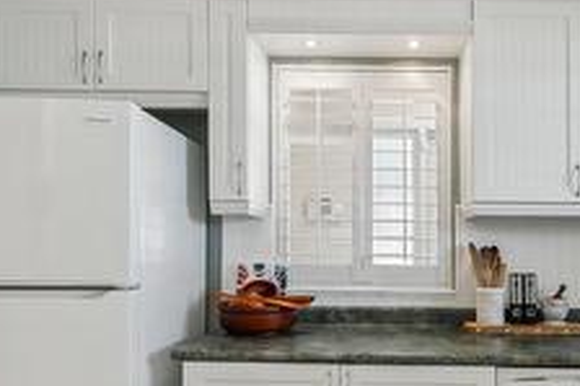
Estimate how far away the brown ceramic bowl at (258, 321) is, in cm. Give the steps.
Endpoints: (219, 321), (297, 320)
True size ≈ 31.1 cm
Apparent size = √((297 - 219)² + (321 - 320)²) = 78 px
Focal length ≈ 600 px
Distance = focal length × true size / apparent size = 600 × 31.1 / 78 = 239.2 cm
